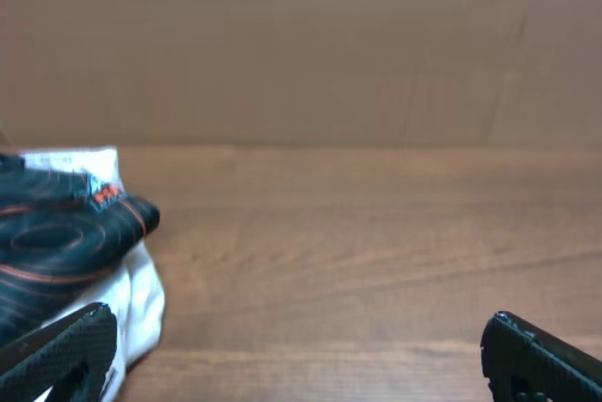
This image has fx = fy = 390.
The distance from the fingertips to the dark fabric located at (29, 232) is thirty centimetres.
